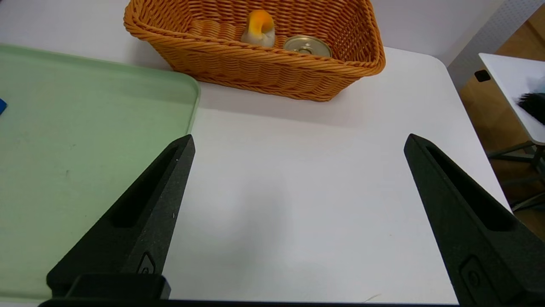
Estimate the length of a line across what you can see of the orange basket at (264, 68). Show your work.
Real size ≈ 26.8 cm
Edges: (156, 50), (384, 50)
Size in pixels = 384 - 156 = 228 px
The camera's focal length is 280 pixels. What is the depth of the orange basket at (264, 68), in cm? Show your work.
Distance from the camera = focal length · real size / size in pixels = 280 · 26.8 / 228 = 32.9 cm
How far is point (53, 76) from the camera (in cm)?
33.7
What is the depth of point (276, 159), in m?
0.33
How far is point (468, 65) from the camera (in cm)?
141.3
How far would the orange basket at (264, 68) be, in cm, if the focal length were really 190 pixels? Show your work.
Distance from the camera = focal length · real size / size in pixels = 190 · 26.8 / 228 = 22.3 cm
